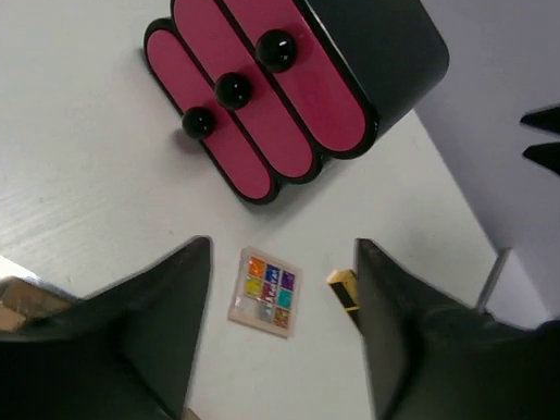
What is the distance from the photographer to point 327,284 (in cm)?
47.4

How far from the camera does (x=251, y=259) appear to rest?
0.417 m

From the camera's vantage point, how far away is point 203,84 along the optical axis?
380 millimetres

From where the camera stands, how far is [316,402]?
418mm

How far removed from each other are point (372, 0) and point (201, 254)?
30.3 centimetres

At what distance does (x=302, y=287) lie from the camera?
17.77 inches

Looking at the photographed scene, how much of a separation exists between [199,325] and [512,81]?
2.321 ft

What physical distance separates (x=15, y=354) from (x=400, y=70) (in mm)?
348

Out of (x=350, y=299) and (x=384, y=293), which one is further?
(x=350, y=299)

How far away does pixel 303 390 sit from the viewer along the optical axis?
41.3 cm

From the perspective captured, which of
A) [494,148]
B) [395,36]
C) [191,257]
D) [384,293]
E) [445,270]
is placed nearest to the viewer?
[384,293]

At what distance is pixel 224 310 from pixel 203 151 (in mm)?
155

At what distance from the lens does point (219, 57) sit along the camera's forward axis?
0.354 meters

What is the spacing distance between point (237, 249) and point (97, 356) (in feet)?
1.141

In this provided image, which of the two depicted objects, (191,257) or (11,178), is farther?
(11,178)

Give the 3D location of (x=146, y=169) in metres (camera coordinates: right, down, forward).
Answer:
(-0.119, -0.036, 0.383)

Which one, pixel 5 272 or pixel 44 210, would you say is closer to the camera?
pixel 5 272

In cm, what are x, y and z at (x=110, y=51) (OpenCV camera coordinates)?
(-15.7, -14.7, 39.6)

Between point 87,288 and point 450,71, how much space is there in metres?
0.658

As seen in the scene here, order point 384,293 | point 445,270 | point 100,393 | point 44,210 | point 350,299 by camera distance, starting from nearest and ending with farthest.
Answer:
point 100,393, point 384,293, point 44,210, point 350,299, point 445,270

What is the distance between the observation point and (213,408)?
35.4cm

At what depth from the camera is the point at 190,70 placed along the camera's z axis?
0.381m

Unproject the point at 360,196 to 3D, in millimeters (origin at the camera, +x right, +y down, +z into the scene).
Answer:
(106, -18, 557)
